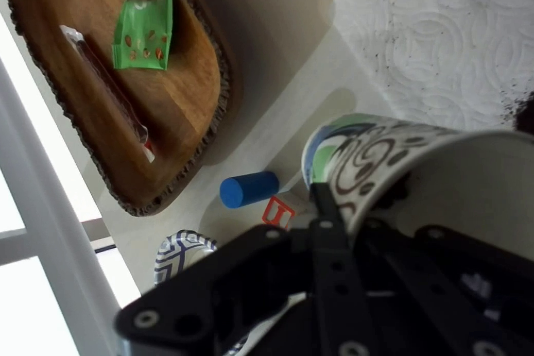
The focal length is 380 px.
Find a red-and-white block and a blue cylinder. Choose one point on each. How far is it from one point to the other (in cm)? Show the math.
Red-and-white block: at (278, 212), depth: about 35.7 cm
Blue cylinder: at (250, 188), depth: about 35.2 cm
Difference in the image plane: about 3.6 cm
Depth difference = 35.7 - 35.2 = 0.5 cm
Total distance = sqrt(difference in the image plane^2 + depth difference^2) = sqrt(3.6^2 + 0.5^2) = 3.6 cm
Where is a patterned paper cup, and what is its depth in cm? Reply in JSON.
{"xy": [378, 155], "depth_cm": 13.9}
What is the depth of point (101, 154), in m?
0.488
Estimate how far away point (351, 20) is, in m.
0.326
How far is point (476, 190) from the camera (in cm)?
16.7
